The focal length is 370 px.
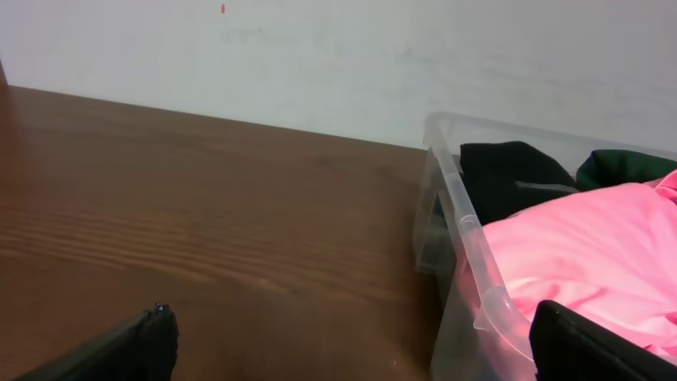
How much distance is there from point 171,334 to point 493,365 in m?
0.13

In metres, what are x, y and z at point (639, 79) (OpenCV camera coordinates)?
(0.469, -0.173, 0.562)

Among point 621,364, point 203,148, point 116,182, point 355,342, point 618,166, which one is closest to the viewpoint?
point 621,364

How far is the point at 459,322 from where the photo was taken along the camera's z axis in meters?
0.23

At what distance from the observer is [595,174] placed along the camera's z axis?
1.154ft

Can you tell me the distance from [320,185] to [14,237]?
305 millimetres

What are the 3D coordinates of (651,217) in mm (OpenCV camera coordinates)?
(192, 17, 221)

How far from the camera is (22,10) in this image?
0.55 meters

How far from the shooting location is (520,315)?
0.492 feet

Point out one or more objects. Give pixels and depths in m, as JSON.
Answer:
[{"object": "white wall", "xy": [344, 41], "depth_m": 0.550}]

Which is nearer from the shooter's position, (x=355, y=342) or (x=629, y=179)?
(x=355, y=342)

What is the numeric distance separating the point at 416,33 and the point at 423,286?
37.4cm

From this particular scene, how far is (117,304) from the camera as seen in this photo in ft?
0.94

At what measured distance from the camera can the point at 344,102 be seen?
0.60 metres

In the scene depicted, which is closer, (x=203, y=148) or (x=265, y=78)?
(x=203, y=148)

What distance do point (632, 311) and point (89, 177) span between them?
501 mm

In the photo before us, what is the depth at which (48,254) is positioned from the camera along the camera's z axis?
0.32m

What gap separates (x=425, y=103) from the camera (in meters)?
0.59
